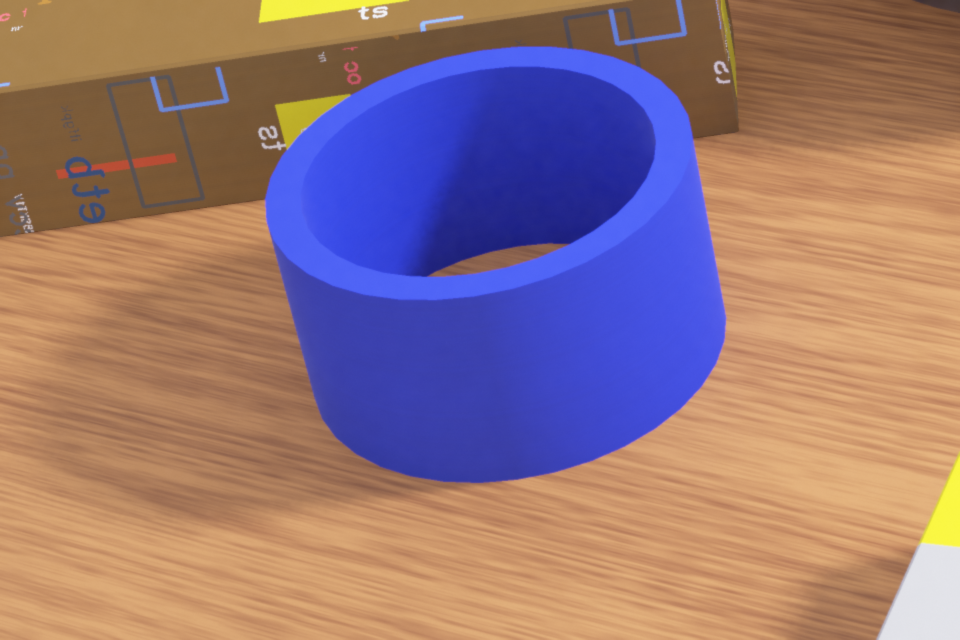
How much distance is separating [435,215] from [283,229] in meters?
0.06

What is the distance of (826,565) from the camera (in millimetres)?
748

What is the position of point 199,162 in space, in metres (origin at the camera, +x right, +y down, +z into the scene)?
(-0.065, -0.037, 0.883)

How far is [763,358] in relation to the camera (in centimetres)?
80.6

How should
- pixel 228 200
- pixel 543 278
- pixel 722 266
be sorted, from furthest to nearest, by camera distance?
pixel 228 200
pixel 722 266
pixel 543 278

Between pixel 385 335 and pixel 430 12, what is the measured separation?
11.8 centimetres

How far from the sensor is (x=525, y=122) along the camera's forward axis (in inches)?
32.85

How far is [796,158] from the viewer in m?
0.86

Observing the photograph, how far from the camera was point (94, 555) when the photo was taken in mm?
795

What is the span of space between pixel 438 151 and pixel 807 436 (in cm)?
11.3

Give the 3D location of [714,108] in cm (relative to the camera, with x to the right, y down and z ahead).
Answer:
(5.4, -4.9, 87.1)

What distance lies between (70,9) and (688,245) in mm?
187

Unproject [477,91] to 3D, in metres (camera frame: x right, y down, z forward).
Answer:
(-0.001, -0.050, 0.831)

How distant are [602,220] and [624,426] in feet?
0.23

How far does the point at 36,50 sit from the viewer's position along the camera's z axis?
2.900ft

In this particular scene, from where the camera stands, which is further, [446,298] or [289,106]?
[289,106]

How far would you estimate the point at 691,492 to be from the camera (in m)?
0.77

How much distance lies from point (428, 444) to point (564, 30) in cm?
12.0

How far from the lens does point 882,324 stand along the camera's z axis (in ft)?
2.65

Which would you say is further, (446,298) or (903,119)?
(903,119)

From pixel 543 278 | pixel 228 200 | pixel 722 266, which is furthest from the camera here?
pixel 228 200

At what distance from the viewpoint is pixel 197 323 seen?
85.5 cm
